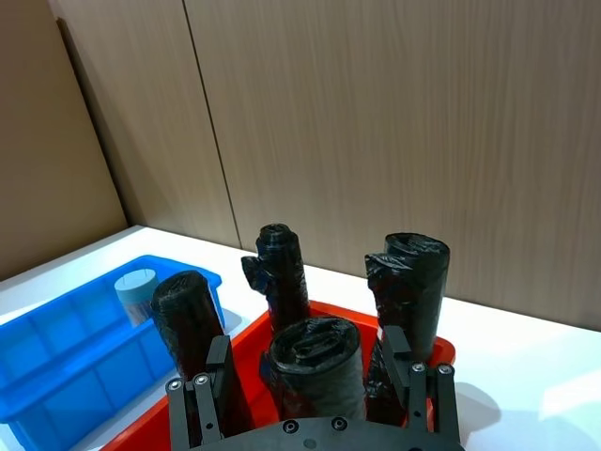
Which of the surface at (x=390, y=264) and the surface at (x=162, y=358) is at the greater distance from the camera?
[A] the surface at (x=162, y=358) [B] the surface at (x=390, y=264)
[A] the surface at (x=162, y=358)
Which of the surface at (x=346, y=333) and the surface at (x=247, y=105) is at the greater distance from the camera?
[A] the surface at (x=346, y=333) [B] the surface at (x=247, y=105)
[B] the surface at (x=247, y=105)
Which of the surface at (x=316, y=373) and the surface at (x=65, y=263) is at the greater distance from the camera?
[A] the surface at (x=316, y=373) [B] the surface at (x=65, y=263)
[B] the surface at (x=65, y=263)
